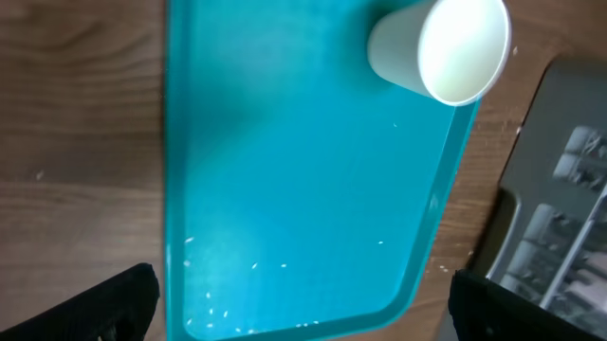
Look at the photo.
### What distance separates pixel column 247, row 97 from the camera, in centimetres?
Approx. 25.4cm.

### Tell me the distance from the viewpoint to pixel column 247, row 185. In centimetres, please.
Approx. 28.2cm.

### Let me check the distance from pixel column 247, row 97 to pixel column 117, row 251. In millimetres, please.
Approx. 175mm.

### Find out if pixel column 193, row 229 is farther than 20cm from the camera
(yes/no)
Yes.

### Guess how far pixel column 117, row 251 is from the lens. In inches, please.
Approx. 10.5in.

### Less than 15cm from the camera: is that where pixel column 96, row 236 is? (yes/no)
No.

